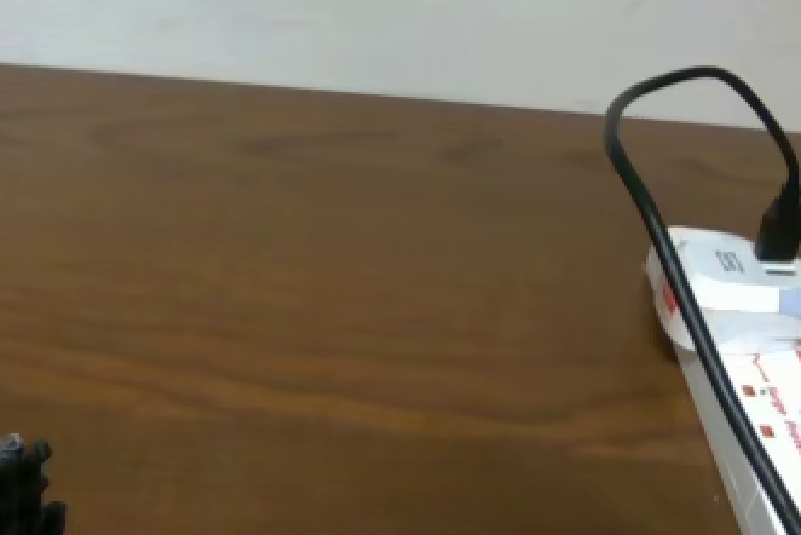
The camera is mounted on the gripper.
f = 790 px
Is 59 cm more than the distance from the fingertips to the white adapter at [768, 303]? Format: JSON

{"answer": true}

